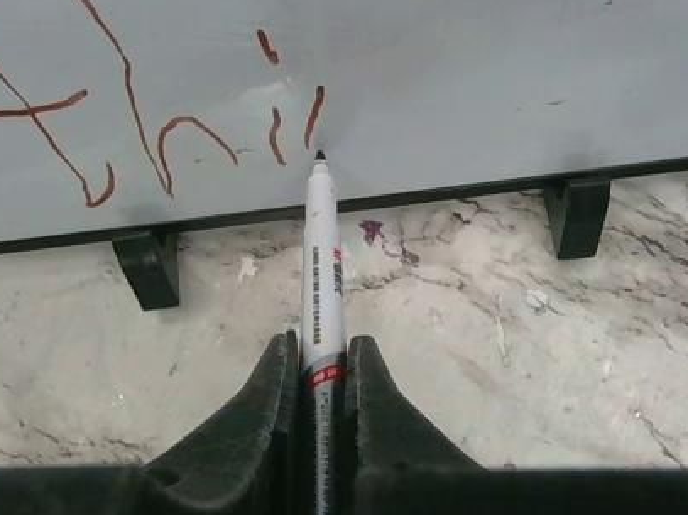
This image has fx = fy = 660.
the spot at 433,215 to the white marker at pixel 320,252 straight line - 3.3 in
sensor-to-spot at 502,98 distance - 6.4 in
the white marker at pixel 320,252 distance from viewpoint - 6.3 in
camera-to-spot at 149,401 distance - 9.0 in
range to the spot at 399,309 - 8.9 in
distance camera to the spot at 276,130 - 6.9 in
